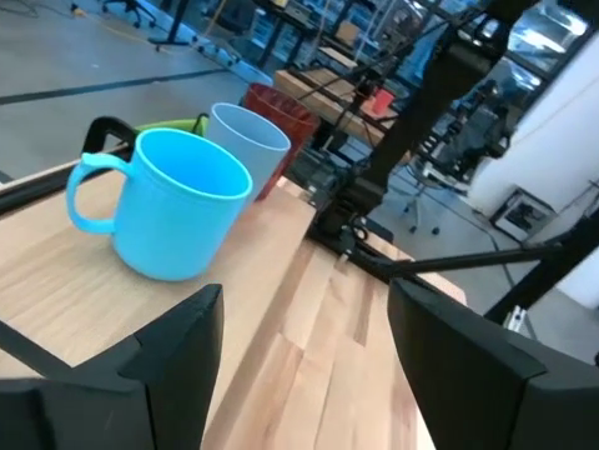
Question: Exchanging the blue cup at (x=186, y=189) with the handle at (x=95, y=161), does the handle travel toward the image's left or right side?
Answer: right

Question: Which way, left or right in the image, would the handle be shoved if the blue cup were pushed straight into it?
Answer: left

